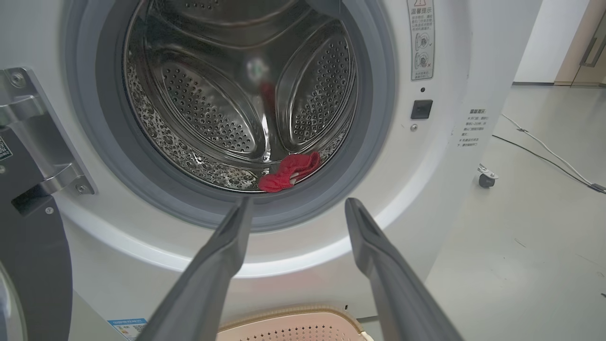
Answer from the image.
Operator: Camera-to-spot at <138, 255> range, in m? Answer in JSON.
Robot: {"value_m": 0.278}
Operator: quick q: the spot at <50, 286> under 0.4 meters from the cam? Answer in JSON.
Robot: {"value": true}
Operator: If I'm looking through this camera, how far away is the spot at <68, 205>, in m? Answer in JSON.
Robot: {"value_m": 0.235}
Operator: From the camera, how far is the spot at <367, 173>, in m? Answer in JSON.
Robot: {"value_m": 0.278}
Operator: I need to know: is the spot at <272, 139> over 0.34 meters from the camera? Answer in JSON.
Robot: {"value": true}
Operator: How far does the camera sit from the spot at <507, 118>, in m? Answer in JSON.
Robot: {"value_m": 1.484}
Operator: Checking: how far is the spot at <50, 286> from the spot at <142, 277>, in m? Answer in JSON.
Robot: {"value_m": 0.116}
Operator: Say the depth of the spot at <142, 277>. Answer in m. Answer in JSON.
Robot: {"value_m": 0.297}
